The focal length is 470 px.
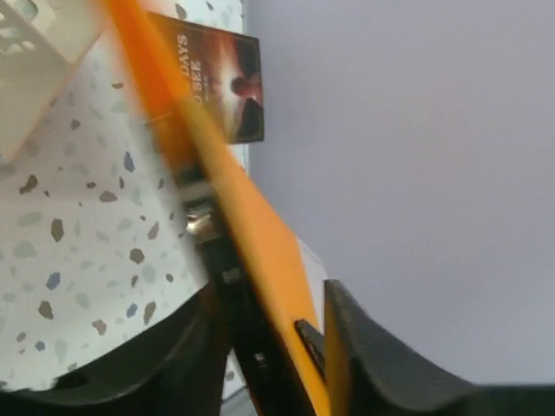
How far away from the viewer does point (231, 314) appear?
0.122 m

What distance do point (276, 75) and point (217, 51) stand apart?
13.0 centimetres

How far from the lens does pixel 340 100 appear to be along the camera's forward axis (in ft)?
2.131

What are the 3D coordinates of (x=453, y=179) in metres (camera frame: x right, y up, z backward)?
(0.222, 0.036, -0.580)

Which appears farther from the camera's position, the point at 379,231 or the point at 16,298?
the point at 379,231

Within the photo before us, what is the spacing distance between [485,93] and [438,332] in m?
0.310

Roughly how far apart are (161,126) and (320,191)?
56.5cm

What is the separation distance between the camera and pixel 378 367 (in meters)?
0.077

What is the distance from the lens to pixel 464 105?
56.6 centimetres

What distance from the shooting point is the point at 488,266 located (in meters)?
0.566

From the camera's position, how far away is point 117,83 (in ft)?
1.561

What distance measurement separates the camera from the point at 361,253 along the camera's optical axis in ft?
2.136

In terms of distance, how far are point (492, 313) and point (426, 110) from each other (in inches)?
10.59

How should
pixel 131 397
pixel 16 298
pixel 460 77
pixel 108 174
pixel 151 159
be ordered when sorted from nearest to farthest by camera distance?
pixel 131 397 < pixel 16 298 < pixel 108 174 < pixel 151 159 < pixel 460 77

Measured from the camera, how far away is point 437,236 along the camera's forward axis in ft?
1.953

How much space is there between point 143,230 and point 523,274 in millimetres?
444

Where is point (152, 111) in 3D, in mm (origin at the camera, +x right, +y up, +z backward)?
(-31, 24, -119)

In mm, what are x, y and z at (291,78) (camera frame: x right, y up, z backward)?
(21, 189, -685)

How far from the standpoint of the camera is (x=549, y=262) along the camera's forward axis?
530 millimetres

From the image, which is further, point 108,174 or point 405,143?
point 405,143

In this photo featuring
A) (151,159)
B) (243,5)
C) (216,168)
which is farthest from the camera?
(243,5)

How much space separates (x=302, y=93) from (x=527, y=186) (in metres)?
0.327

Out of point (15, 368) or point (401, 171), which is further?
point (401, 171)
